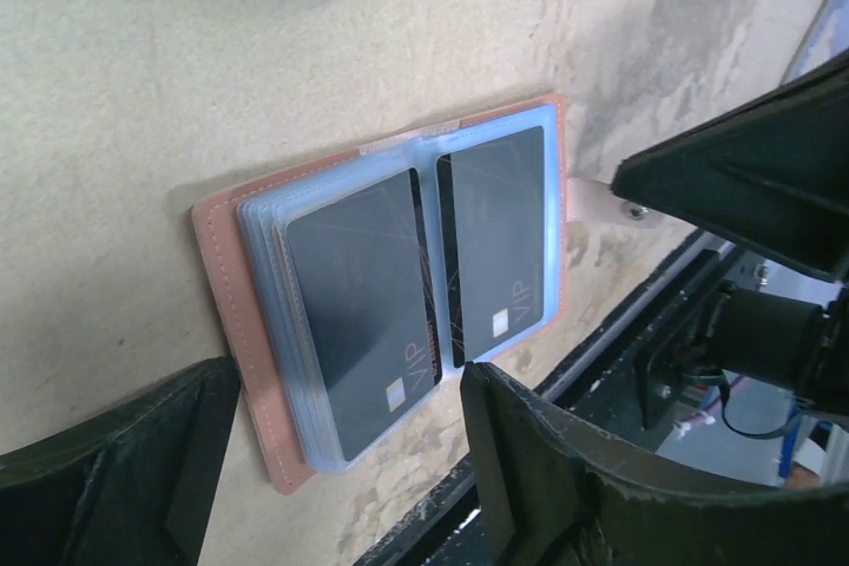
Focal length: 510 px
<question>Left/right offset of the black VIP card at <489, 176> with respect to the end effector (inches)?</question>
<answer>It's 1.9 inches right.</answer>
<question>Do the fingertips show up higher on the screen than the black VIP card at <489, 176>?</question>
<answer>No.</answer>
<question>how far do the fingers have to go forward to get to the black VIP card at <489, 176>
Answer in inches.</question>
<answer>About 2.7 inches.</answer>
